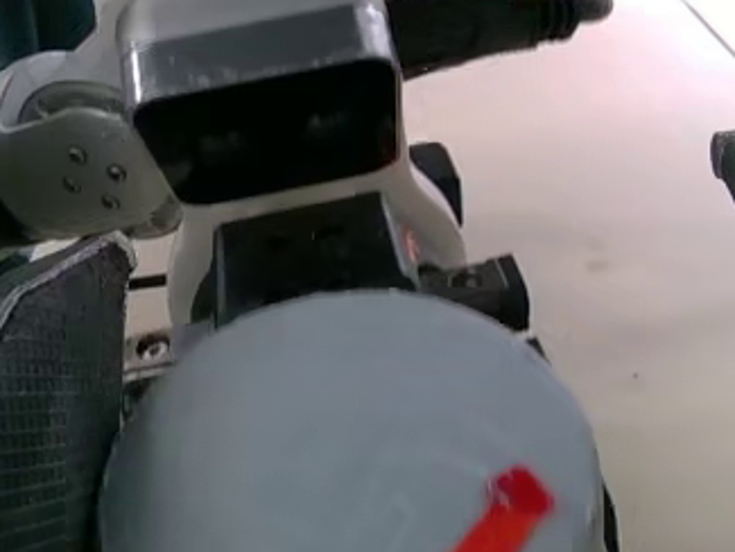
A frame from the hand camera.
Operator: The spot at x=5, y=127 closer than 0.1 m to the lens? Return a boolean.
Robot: False
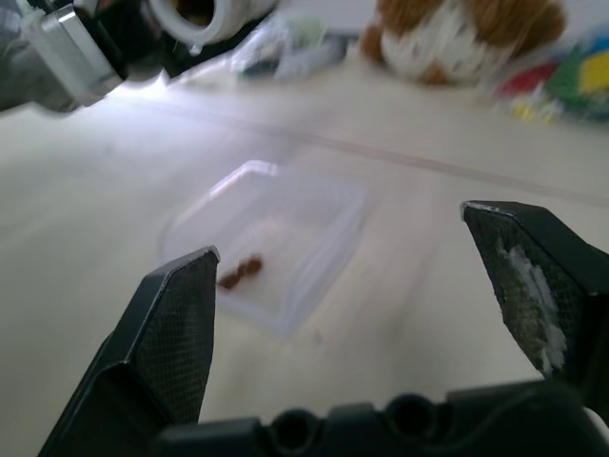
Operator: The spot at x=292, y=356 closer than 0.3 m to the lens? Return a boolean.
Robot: True
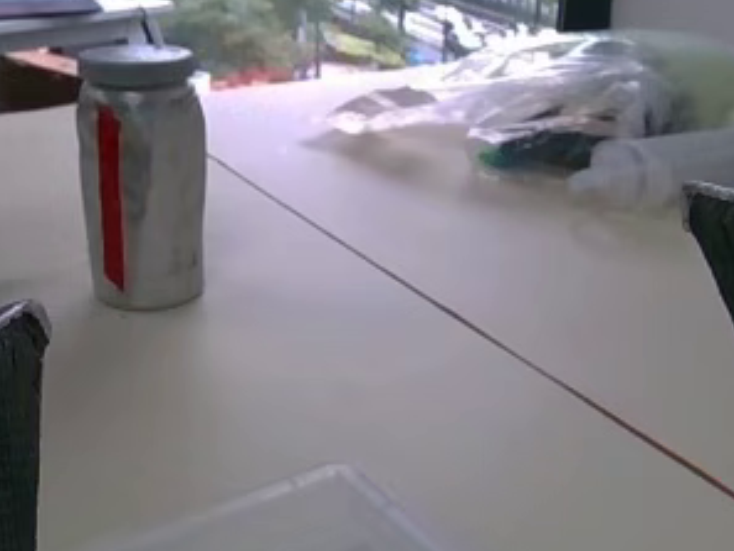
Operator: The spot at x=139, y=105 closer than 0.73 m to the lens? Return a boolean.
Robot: True
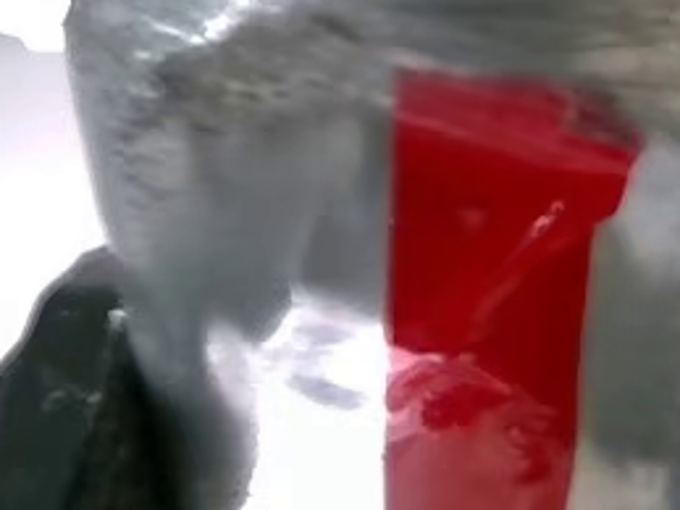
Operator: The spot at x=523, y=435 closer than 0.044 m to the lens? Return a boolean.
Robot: False
